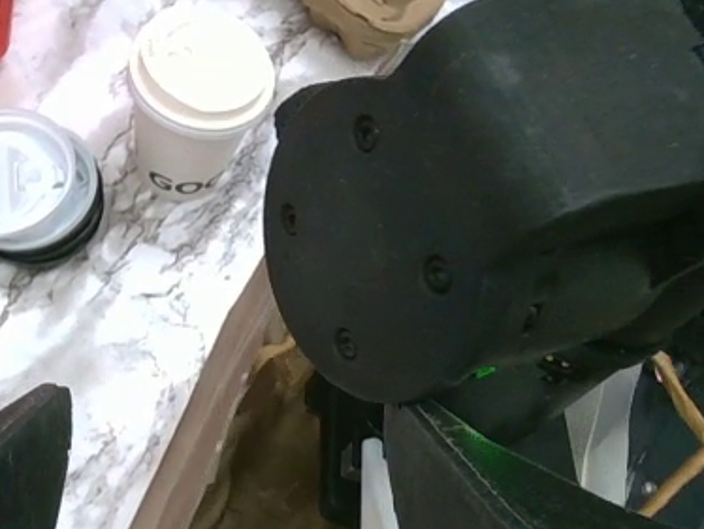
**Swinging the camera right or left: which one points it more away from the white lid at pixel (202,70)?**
Right

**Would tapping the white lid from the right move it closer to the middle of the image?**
No

